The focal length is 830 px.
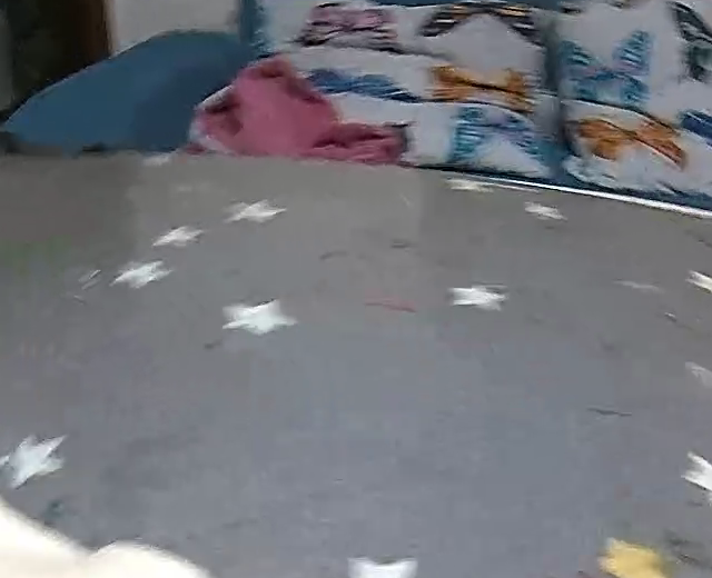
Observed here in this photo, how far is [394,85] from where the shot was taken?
1627 millimetres

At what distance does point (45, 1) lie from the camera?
3.44 m

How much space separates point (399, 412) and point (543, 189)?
0.27m

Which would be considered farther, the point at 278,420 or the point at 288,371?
the point at 288,371

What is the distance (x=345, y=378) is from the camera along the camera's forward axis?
304mm

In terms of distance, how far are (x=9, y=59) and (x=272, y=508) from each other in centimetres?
350.7

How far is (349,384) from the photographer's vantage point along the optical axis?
300mm

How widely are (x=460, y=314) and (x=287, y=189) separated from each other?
0.17 m

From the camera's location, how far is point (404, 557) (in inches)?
8.70

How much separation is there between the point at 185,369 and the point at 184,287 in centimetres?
7.3

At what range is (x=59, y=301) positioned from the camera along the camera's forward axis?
1.174 feet

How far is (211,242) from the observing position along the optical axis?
414mm

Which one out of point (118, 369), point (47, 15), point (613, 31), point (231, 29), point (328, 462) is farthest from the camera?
point (47, 15)

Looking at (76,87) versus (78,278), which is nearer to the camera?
(78,278)

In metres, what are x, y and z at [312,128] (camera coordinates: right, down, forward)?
(-0.072, -0.289, 1.464)

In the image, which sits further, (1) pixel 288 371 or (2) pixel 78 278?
(2) pixel 78 278

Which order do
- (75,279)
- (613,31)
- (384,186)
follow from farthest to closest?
(613,31) > (384,186) > (75,279)

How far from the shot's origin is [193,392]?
0.957ft

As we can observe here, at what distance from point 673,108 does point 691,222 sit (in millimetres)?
1252

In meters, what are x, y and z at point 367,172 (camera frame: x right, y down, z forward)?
(0.008, -0.073, 0.518)

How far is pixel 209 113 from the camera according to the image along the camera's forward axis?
1.55 metres

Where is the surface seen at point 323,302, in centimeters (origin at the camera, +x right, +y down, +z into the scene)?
(-1.4, 0.6, 35.8)

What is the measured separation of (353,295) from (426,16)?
1.44 m
